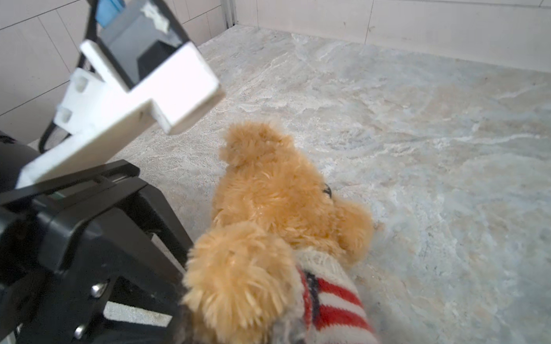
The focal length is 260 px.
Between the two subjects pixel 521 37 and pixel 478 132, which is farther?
pixel 521 37

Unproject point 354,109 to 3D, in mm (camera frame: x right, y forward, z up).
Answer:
(118, 445, 91)

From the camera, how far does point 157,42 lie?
0.309 ft

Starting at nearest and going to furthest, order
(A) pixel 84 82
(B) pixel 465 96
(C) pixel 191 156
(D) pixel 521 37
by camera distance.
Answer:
1. (A) pixel 84 82
2. (C) pixel 191 156
3. (B) pixel 465 96
4. (D) pixel 521 37

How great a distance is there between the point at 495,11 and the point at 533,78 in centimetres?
11.6

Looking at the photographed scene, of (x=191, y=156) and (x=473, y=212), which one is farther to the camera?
(x=191, y=156)

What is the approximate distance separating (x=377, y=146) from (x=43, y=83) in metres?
0.64

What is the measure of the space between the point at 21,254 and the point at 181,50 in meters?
0.09

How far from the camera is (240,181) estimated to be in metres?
0.17

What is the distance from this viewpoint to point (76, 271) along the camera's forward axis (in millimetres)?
90

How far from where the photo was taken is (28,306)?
0.09m

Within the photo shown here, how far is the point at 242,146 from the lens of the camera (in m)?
0.19

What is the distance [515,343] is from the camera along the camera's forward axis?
0.786ft

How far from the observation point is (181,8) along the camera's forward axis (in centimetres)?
66.2

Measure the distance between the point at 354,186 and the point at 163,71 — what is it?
287mm

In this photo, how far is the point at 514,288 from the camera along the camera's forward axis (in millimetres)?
267

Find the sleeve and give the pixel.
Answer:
(338, 325)

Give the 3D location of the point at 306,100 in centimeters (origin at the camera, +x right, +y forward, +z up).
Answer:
(4.9, 47.1, 11.5)
